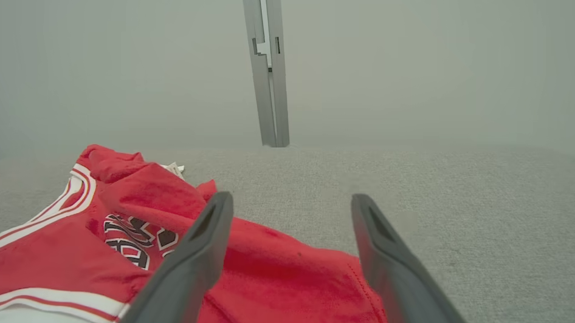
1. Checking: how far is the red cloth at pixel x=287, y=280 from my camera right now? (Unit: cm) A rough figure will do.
22 cm
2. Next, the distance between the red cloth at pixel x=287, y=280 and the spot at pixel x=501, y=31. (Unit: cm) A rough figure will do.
69 cm
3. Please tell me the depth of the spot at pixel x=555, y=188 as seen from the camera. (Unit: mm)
337 mm
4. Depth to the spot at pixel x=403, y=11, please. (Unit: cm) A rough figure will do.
63 cm
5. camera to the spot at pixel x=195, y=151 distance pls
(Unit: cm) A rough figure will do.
49 cm
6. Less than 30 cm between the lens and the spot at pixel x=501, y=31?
no
